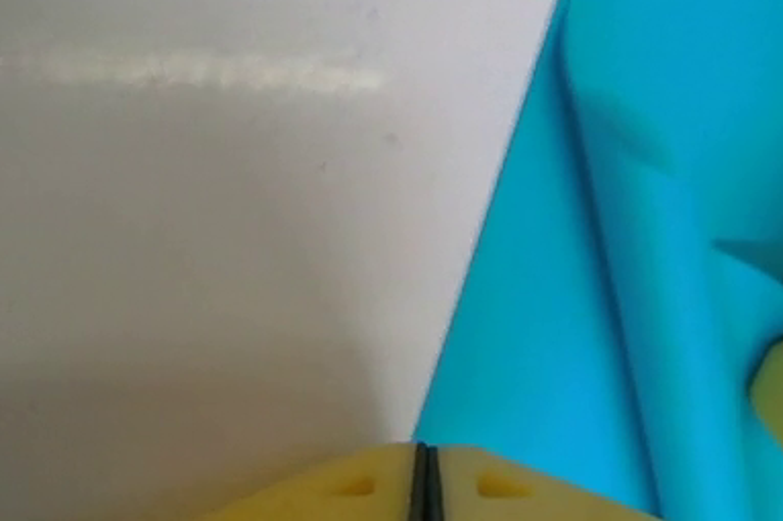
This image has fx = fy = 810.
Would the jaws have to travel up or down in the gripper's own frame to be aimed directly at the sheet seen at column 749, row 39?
up
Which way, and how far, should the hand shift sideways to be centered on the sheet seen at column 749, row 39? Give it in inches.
2.0 in right
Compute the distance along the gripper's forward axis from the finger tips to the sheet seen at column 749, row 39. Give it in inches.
2.2 in
